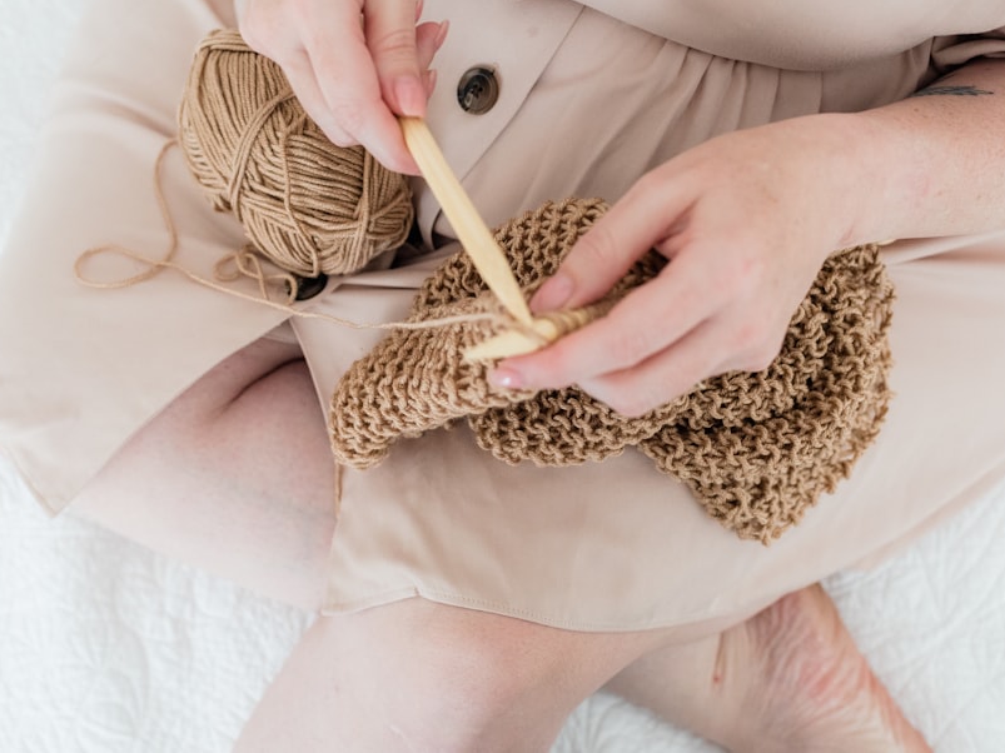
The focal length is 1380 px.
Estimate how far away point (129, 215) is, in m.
0.564
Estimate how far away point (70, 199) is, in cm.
56.6
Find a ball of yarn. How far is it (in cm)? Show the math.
Pixel: (283, 168)
Opposite edges: (190, 70), (373, 255)
Size in pixels = sqrt((373 - 190)**2 + (255 - 70)**2) = 260 px
Physical size ~ 10.0 cm
Distance from the camera = focal length * physical size / size in pixels = 1380 * 10.0 / 260 = 53.1 cm
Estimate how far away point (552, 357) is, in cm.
40.0
